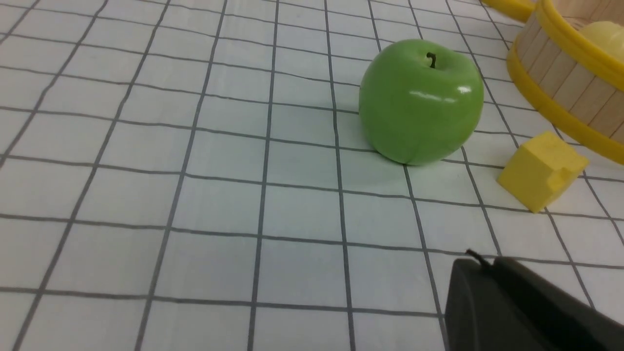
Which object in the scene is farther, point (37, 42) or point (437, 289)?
point (37, 42)

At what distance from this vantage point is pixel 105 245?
22.4cm

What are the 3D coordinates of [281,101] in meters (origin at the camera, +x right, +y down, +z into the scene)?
(-0.025, -0.060, 0.329)

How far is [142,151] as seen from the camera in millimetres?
270

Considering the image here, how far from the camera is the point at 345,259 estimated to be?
0.245 m

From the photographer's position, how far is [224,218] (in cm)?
24.8

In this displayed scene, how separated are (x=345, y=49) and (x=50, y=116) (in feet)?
0.785

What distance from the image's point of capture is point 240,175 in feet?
0.892

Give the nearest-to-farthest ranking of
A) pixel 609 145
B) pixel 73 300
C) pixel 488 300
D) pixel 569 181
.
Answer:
pixel 488 300 < pixel 73 300 < pixel 569 181 < pixel 609 145

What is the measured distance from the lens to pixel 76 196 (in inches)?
9.47

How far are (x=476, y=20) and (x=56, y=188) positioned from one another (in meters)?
0.440

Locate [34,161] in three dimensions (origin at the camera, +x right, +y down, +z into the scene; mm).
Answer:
(-158, -11, 251)

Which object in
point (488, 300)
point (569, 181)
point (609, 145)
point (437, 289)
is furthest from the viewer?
point (609, 145)

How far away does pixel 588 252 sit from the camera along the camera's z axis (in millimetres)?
283

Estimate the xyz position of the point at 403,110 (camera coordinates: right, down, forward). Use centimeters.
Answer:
(5.4, -4.3, 26.6)

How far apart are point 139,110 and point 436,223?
8.16 inches

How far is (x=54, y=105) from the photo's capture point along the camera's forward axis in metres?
0.283

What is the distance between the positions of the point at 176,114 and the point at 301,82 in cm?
10.3

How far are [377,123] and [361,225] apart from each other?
68mm

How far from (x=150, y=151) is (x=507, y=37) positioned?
1.278 feet

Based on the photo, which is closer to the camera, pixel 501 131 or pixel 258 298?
pixel 258 298

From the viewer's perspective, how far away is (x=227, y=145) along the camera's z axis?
0.288m

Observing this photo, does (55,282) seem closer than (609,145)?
Yes
